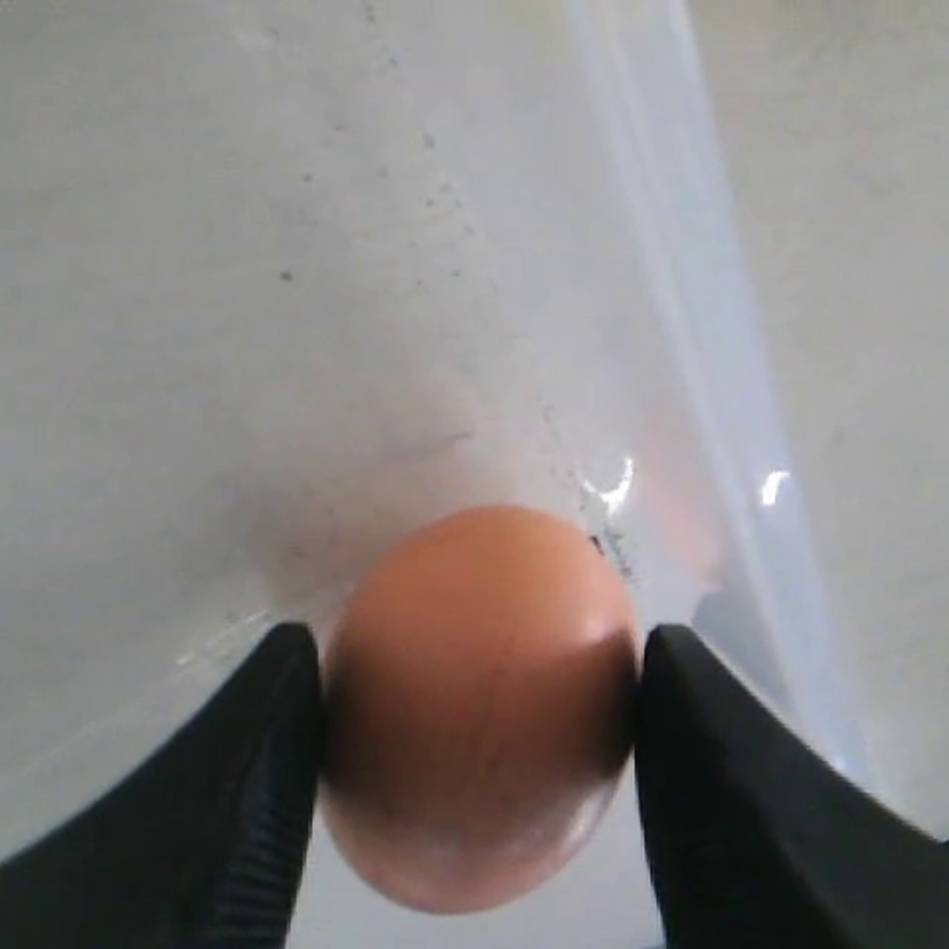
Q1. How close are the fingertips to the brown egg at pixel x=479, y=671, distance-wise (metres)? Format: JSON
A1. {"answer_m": 0.013}

